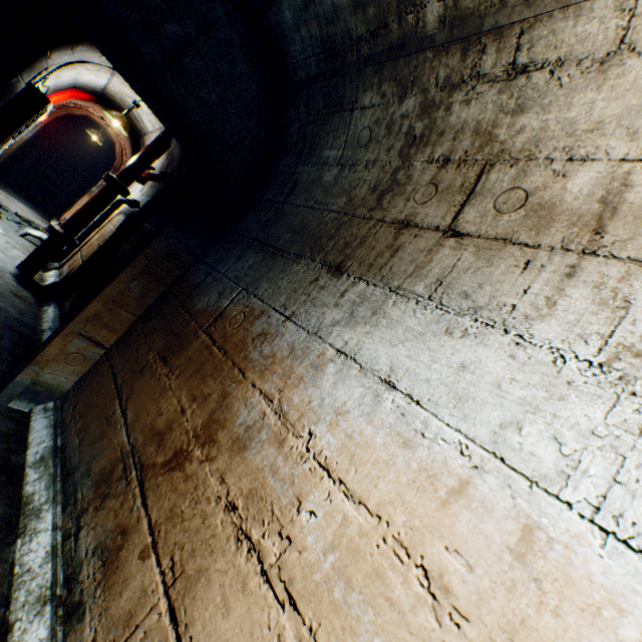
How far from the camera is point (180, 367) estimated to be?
178 cm

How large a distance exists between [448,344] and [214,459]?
100 cm

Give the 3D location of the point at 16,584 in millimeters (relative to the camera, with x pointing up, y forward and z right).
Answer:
(-1080, 1316, -1249)

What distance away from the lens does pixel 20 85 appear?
12.8ft

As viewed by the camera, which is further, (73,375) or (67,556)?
(73,375)

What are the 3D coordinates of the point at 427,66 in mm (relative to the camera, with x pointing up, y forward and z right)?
(1198, 1512, 503)

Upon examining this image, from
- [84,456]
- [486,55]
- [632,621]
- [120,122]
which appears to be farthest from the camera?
[120,122]

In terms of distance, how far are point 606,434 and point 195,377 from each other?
1.60 meters

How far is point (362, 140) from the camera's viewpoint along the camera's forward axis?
1883 mm

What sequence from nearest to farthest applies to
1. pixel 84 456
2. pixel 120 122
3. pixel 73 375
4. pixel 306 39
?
pixel 84 456 < pixel 306 39 < pixel 73 375 < pixel 120 122

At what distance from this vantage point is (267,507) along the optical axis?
1053 mm

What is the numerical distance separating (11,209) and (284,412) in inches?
376

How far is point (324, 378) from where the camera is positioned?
1233 millimetres

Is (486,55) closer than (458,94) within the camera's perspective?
Yes

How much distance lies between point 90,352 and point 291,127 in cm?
225

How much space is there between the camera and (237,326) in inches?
68.1

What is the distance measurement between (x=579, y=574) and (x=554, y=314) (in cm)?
63

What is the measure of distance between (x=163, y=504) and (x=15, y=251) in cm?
582

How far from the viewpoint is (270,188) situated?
8.24 feet

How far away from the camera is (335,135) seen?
6.77ft

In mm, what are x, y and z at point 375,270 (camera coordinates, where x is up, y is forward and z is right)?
(226, 1434, 244)

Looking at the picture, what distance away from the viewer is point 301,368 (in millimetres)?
1323

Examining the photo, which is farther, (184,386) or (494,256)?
(184,386)
